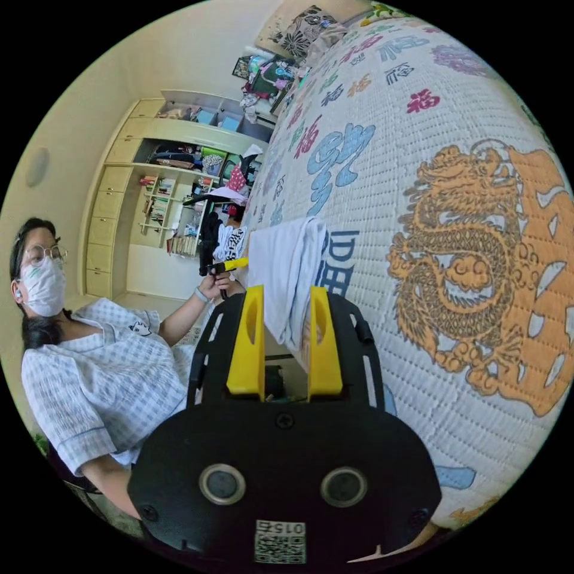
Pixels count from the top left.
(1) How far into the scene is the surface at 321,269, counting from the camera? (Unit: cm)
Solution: 18.9 cm
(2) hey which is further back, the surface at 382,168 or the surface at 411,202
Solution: the surface at 382,168
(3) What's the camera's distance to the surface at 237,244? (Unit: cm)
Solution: 73.8 cm
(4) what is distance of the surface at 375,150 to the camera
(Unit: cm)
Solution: 12.5 cm
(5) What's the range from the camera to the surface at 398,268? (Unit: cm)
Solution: 10.6 cm
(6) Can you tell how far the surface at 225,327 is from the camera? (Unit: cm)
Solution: 8.3 cm
